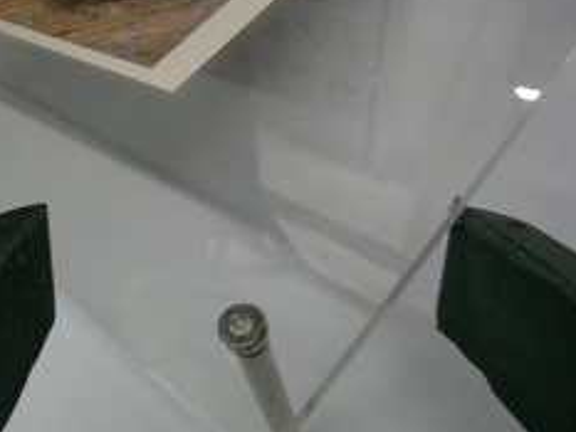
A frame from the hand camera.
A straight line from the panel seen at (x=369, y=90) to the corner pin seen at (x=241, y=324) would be 116 millimeters long.
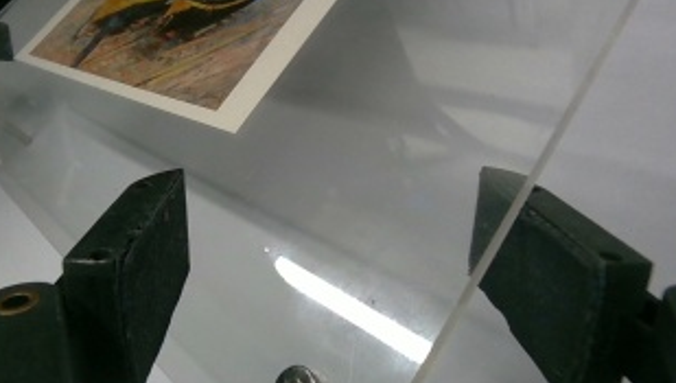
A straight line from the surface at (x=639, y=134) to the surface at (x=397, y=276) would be 81 millimeters long.
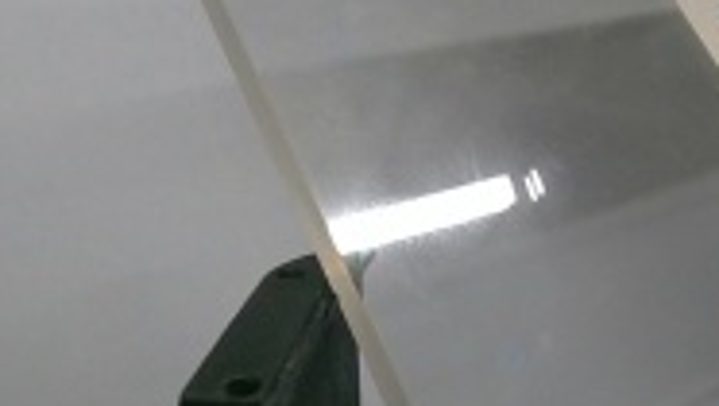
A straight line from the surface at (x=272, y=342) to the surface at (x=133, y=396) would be 83 millimeters long.
